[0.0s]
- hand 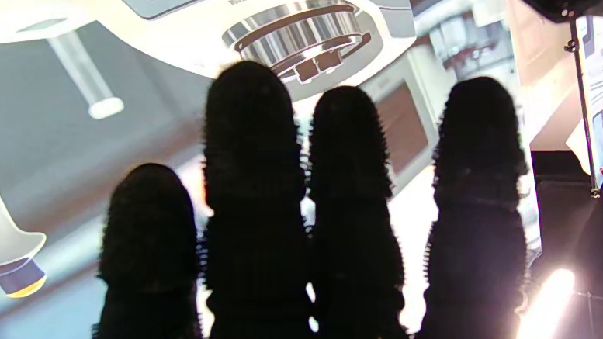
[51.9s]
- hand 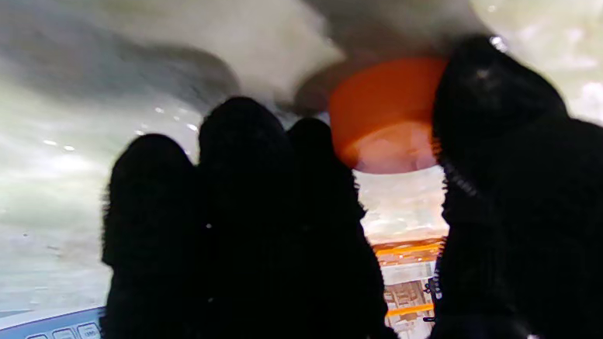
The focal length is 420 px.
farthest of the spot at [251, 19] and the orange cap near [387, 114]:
The orange cap near [387, 114].
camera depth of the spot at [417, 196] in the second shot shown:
193 mm.
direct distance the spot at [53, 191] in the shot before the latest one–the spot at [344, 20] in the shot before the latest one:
575 mm.
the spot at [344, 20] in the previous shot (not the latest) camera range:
831 mm.
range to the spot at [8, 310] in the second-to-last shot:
468 mm.
